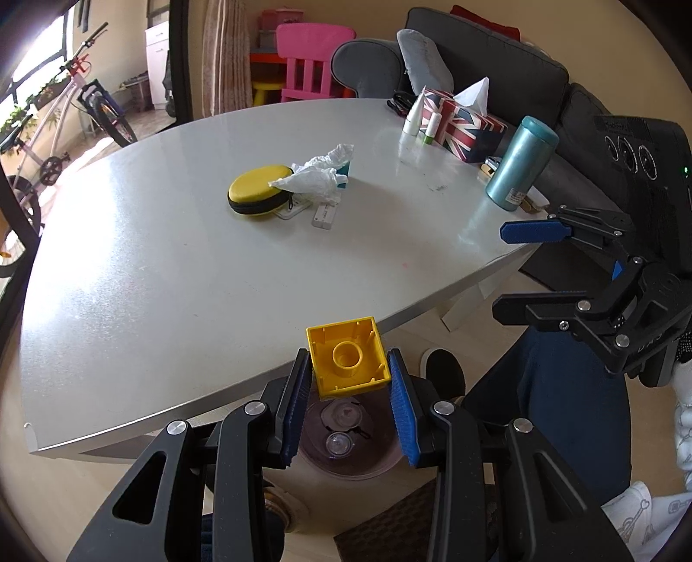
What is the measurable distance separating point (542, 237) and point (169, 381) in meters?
0.317

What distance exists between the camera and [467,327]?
77.9 centimetres

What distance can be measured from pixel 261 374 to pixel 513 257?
1.154 ft

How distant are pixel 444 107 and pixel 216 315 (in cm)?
51.9

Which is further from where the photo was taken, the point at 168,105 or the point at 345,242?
the point at 168,105

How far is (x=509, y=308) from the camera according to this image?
117 mm

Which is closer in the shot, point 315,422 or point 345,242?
point 345,242

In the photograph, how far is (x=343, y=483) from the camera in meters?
0.501

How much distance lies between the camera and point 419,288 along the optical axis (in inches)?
9.95

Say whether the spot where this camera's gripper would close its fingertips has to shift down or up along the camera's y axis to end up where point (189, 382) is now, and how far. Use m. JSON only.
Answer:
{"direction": "down", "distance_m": 0.035}

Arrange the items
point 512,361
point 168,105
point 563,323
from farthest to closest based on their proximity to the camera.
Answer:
point 168,105
point 512,361
point 563,323

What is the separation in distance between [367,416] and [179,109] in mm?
1726

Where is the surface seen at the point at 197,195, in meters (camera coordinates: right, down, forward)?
(-0.192, -0.123, 0.279)

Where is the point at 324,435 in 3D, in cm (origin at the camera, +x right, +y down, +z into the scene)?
(-5.7, 32.4, 54.6)

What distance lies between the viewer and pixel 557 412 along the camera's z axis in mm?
192

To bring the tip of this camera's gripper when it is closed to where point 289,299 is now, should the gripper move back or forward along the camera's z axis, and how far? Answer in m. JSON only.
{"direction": "forward", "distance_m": 0.095}

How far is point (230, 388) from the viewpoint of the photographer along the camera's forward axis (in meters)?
0.180

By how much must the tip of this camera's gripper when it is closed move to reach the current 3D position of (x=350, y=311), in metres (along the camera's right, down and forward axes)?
(0.001, -0.020, 0.098)

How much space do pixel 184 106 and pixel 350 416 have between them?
1708 mm

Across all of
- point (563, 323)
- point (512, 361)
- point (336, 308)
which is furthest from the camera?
point (512, 361)

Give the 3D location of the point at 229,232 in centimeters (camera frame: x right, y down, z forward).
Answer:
(-12.6, -6.3, 25.4)

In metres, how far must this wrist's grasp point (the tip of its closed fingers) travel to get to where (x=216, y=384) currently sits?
0.116

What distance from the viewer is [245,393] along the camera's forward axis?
192mm

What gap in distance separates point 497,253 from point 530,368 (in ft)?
0.503

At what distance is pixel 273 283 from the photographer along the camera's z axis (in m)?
0.231

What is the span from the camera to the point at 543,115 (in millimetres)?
774
